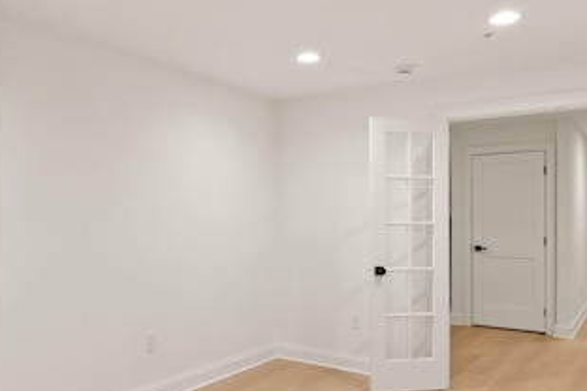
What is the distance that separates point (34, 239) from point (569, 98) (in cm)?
376

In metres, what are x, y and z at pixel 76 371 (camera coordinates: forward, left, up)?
(3.34, 1.37, -1.11)

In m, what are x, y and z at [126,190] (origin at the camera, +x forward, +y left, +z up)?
(3.80, 1.17, 0.03)

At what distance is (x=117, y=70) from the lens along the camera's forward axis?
12.3ft

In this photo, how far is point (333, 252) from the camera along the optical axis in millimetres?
5209

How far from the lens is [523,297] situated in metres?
7.04

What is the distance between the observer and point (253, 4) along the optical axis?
3120mm

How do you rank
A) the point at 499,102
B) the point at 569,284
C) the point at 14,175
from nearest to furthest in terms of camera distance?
the point at 14,175
the point at 499,102
the point at 569,284

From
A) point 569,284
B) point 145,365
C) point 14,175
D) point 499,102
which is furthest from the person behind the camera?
point 569,284

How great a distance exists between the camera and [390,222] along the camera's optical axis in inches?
182

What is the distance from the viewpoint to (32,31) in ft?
10.3

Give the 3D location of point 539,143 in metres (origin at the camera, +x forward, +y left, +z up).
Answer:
(7.11, -2.74, 0.58)

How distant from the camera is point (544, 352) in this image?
5991 mm

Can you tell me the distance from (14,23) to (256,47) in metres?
1.58

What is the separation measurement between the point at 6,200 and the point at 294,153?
9.81ft

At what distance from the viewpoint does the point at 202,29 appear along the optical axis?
347 centimetres

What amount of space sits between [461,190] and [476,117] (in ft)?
9.13

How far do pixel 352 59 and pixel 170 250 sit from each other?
6.39ft

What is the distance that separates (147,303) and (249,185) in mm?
1614

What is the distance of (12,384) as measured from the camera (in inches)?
115

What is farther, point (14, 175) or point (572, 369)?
point (572, 369)

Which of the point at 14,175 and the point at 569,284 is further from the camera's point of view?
the point at 569,284

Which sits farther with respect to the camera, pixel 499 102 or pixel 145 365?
pixel 499 102
